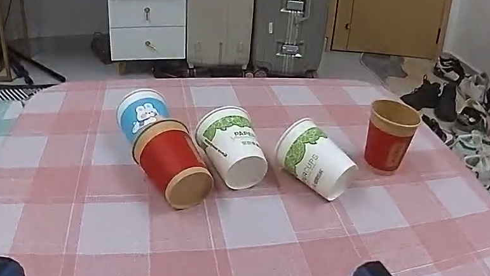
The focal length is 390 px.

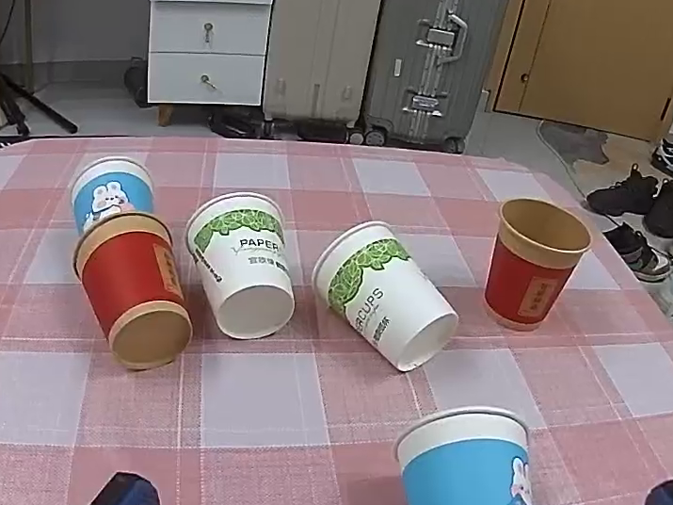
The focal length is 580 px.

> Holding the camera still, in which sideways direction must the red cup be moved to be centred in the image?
Left.
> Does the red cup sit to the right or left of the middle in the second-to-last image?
Left.
